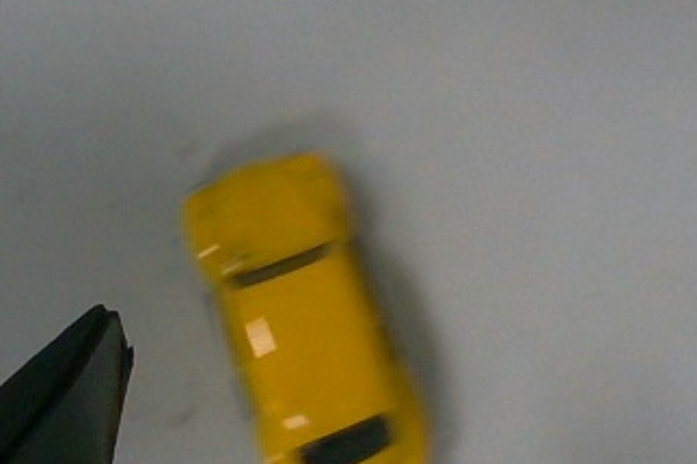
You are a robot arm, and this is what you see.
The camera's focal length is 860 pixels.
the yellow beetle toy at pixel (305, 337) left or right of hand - left
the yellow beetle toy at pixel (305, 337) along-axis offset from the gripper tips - 10.4 centimeters
